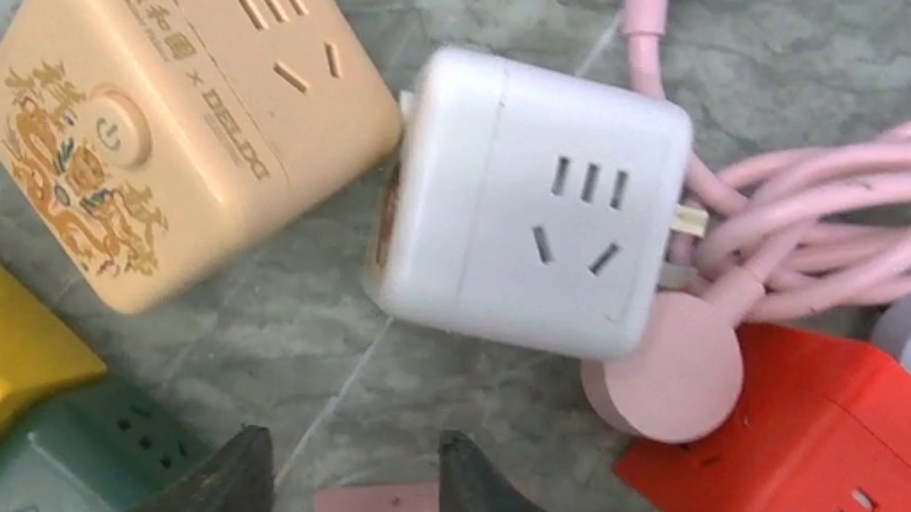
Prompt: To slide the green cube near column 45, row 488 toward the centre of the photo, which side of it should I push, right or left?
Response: Left.

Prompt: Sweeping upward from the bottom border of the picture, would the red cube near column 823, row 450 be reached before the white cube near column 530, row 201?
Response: Yes.

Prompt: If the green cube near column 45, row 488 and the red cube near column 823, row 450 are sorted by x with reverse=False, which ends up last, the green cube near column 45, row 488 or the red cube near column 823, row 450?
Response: The red cube.

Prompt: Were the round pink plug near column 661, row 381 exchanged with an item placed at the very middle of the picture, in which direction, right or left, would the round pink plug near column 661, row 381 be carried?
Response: Left.

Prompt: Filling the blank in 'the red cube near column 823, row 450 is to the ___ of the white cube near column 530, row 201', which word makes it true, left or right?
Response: Right.

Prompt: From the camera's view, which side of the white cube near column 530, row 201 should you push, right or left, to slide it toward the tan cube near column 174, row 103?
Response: Right.

